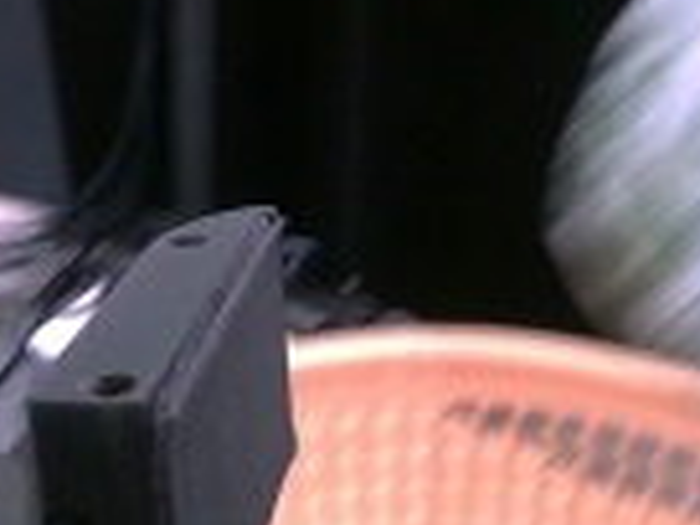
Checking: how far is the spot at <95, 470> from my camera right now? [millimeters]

94 mm

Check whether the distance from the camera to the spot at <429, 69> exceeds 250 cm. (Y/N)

N

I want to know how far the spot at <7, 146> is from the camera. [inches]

82.4 in

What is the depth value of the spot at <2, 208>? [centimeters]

239.8 cm

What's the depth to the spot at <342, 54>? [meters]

1.758 m

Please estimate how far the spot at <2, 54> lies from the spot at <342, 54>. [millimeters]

616 mm

